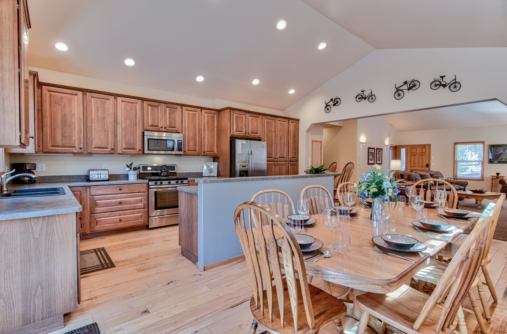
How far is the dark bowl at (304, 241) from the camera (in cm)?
135.2
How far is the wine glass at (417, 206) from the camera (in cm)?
189.9
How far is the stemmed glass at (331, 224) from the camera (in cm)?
135.3
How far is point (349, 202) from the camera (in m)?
1.90
